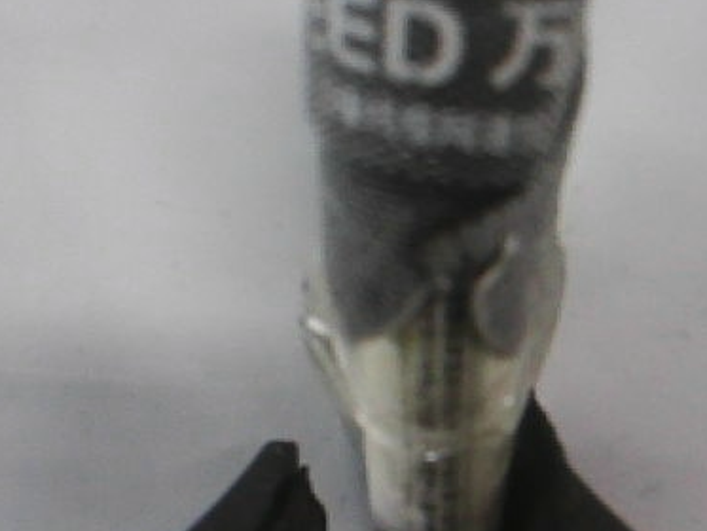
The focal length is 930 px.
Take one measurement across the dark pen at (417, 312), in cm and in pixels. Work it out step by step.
Actual size ≈ 3.0 cm
Edge pixels: (306, 309), (558, 317)
Size in the image = √((558 − 306)² + (317 − 309)²) = 252 px
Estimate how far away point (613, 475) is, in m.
0.123
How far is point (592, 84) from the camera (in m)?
0.101
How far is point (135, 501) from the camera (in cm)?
14.1
